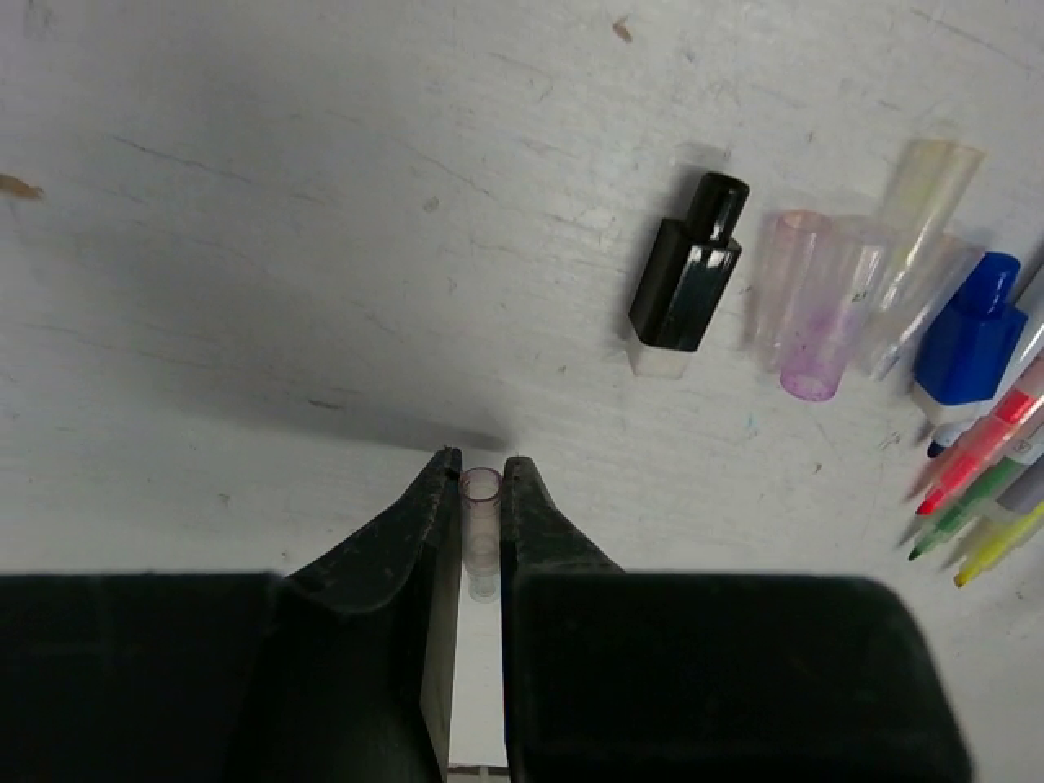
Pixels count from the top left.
[INFO] the blue cap @ <969, 343> len (centimeters): 3.4
[INFO] dist the yellow pen @ <1008, 537> to the blue cap @ <969, 343> (centimeters): 9.1
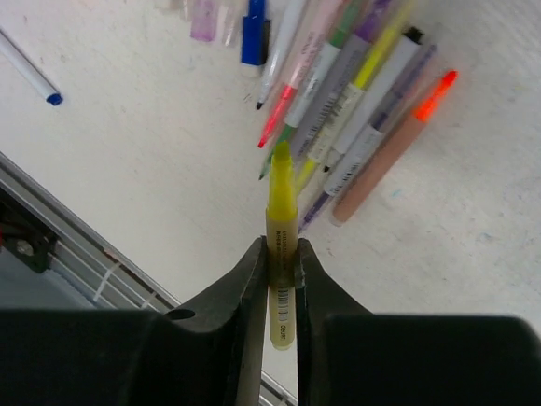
[INFO] dist the yellow pen @ <351, 96> to the orange cap @ <425, 110> (centimeters): 3.7
